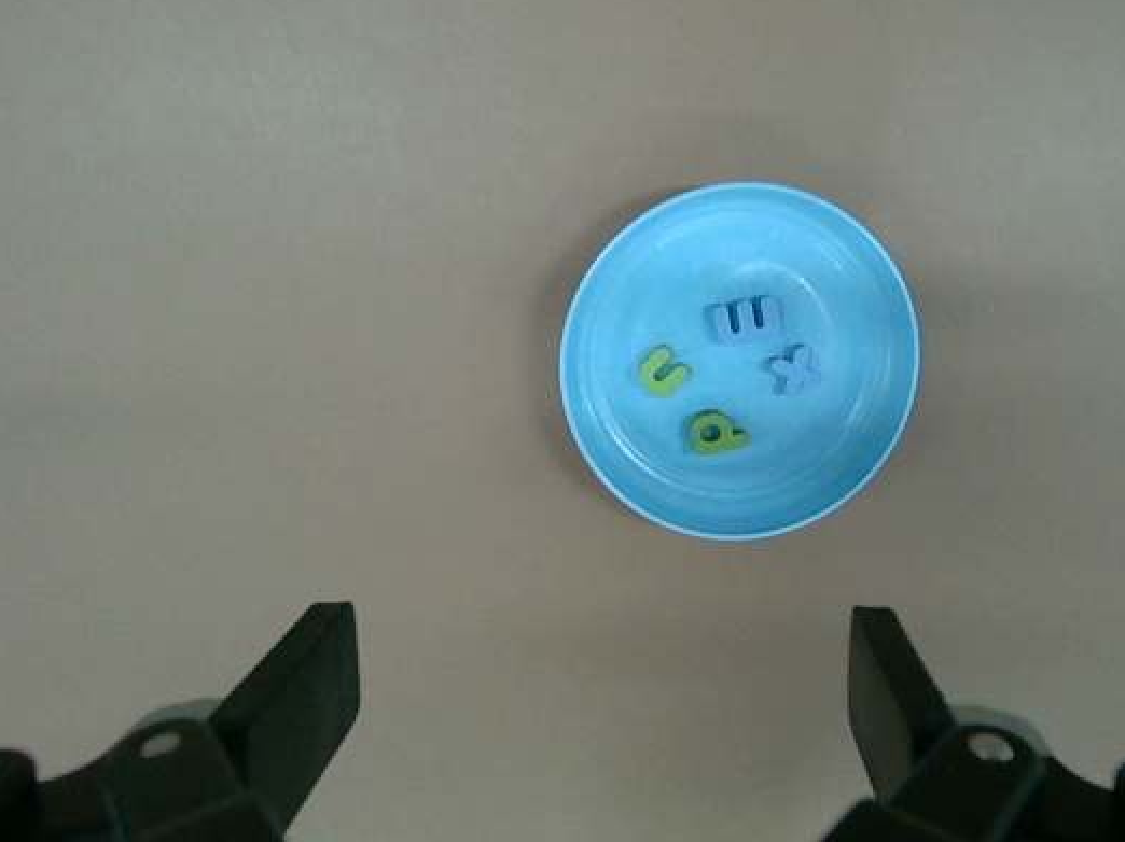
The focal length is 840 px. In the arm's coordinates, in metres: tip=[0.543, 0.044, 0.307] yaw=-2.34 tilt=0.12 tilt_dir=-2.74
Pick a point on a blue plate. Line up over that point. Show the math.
Blue plate: pixel (742, 352)
Spot straight below the gripper: (579, 381)
Gap right in the picture: about 0.094 m
Gap up in the picture: about 0.011 m
Picture right, in the arm's axes = (cos(yaw), sin(yaw)) = (cos(-2.34), sin(-2.34)) = (-0.696, -0.718)
Picture up, in the arm's axes = (-sin(yaw), cos(yaw)) = (0.718, -0.696)
Move = gap right * picture right + gap up * picture up = 0.094 * (-0.696, -0.718) + 0.011 * (0.718, -0.696) = (-0.058, -0.075) m
Target = tip + move = (0.543, 0.044) + (-0.058, -0.075) = (0.485, -0.031) m
Distance to move = sqrt((-0.058)^2 + (-0.075)^2) = 0.095 m
Lined up to begin with (within 0.02 m)? 0.095 >= 0.02, so no
